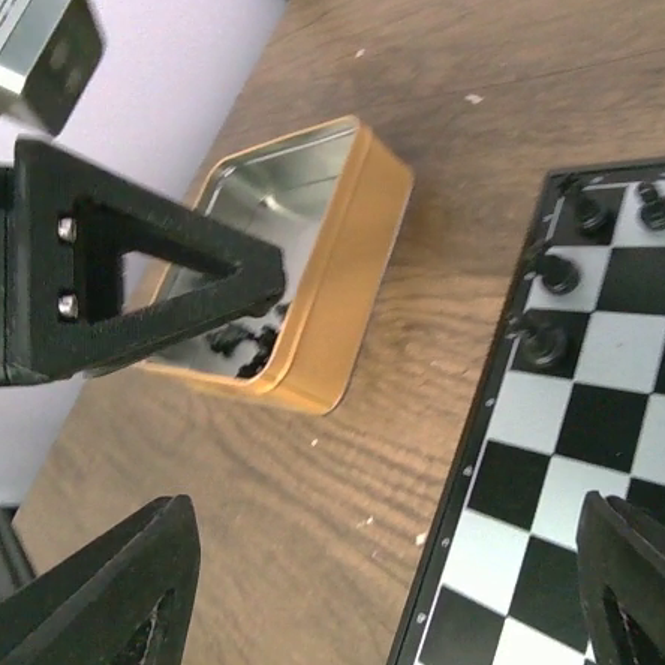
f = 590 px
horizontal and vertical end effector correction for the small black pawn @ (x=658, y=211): 4 in right and 0 in up
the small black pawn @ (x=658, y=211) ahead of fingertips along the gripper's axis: 6 in
